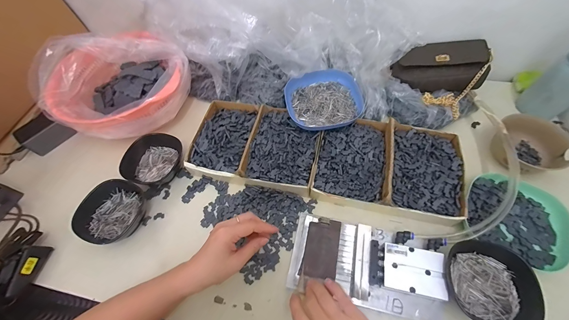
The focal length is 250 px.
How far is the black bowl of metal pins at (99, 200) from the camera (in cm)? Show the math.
Opposite edges: (73, 213), (145, 213)
Actual size ~ 12.8 cm
Apparent size = 145 - 73 = 72 px
Depth = focal length * actual size / apparent size = 250 * 12.8 / 72 = 44.4 cm
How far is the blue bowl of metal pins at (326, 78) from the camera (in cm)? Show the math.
Opposite edges: (284, 98), (363, 98)
Actual size ~ 15.8 cm
Apparent size = 363 - 284 = 79 px
Depth = focal length * actual size / apparent size = 250 * 15.8 / 79 = 50.0 cm
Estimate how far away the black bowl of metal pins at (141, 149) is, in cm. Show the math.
Opposite edges: (120, 160), (181, 160)
Actual size ~ 11.9 cm
Apparent size = 181 - 120 = 61 px
Depth = focal length * actual size / apparent size = 250 * 11.9 / 61 = 48.8 cm
